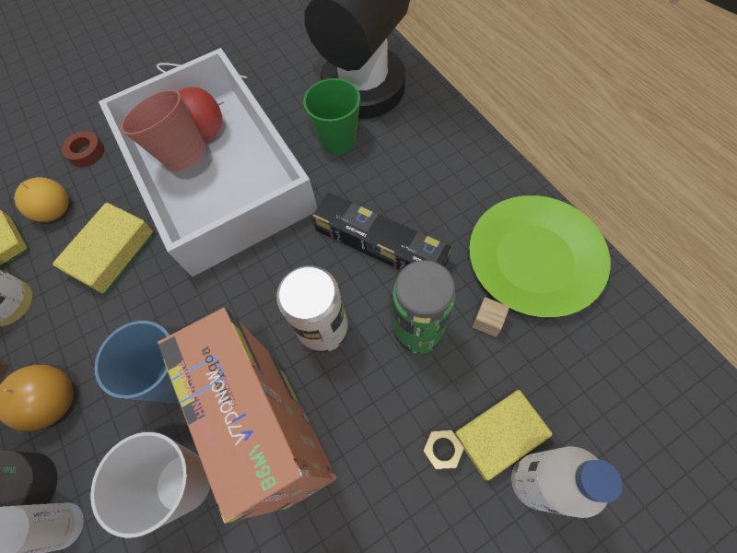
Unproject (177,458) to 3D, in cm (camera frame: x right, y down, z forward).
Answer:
(-22.2, 21.2, 52.5)

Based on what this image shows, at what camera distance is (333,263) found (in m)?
0.62

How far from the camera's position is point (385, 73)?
0.71 meters

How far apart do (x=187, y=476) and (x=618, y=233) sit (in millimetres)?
1320

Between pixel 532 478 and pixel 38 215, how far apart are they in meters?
0.72

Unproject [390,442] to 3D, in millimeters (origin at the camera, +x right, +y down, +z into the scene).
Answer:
(25, 193, 524)

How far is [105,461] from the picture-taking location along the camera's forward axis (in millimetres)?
437

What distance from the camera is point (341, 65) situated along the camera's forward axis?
656 mm

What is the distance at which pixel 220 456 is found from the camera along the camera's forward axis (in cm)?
32.6

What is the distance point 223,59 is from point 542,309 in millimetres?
595

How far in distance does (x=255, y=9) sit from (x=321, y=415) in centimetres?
76.0

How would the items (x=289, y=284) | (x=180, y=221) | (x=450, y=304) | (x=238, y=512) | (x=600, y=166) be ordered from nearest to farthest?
(x=238, y=512), (x=450, y=304), (x=289, y=284), (x=180, y=221), (x=600, y=166)

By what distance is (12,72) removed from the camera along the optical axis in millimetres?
821

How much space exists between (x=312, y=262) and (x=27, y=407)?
0.37m

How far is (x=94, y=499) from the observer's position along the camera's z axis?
1.386 ft

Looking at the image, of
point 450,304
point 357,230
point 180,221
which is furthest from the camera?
point 180,221

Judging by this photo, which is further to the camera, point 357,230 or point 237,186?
point 237,186

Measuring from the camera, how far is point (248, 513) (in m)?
0.34

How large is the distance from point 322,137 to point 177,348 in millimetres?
414

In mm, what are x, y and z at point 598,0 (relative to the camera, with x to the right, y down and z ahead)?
(893, -1073, 1756)

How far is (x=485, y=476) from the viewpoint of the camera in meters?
0.48

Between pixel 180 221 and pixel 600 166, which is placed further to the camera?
pixel 600 166
